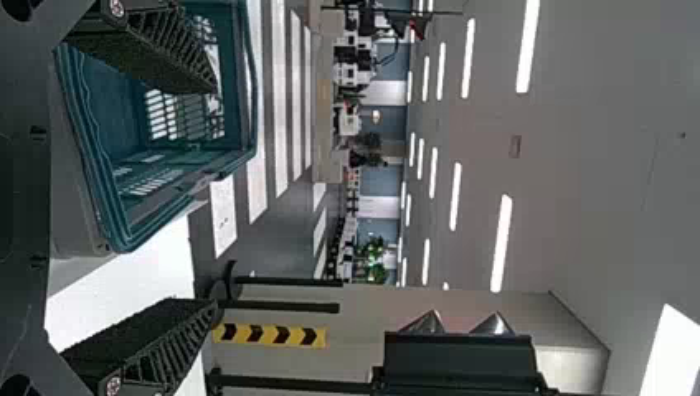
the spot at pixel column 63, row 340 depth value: 37.3 cm.
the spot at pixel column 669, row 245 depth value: 192.1 cm.
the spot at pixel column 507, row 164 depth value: 419.9 cm.
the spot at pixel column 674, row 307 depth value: 187.3 cm.
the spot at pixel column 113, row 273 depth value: 44.2 cm.
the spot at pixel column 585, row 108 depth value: 272.3 cm.
